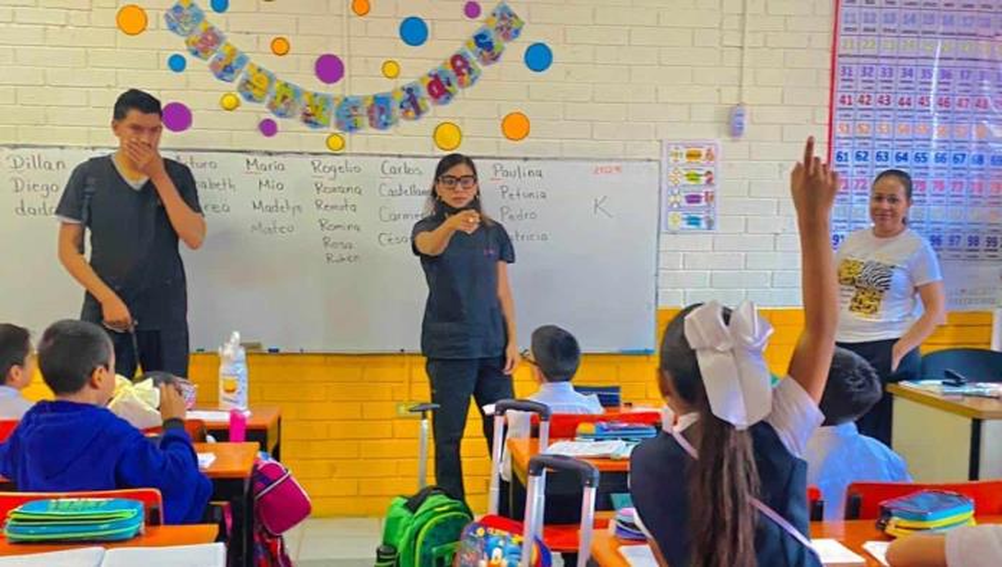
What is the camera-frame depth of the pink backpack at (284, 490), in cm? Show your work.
Opposite edges: (271, 457), (272, 535)
True span across the line of sight ~ 25.0 cm
Span in the image = sqrt((272 - 271)**2 + (535 - 457)**2) = 78 px
Focal length ~ 950 px
Depth = focal length * true span / span in the image = 950 * 25.0 / 78 = 304.5 cm
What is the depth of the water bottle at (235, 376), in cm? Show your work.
Opposite edges: (233, 331), (233, 409)
True span across the line of sight ~ 29.9 cm
Span in the image = 409 - 331 = 78 px
Depth = focal length * true span / span in the image = 950 * 29.9 / 78 = 364.2 cm
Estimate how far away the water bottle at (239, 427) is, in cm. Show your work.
Opposite edges: (238, 408), (238, 442)
True span across the line of sight ~ 11.6 cm
Span in the image = 442 - 408 = 34 px
Depth = focal length * true span / span in the image = 950 * 11.6 / 34 = 324.1 cm
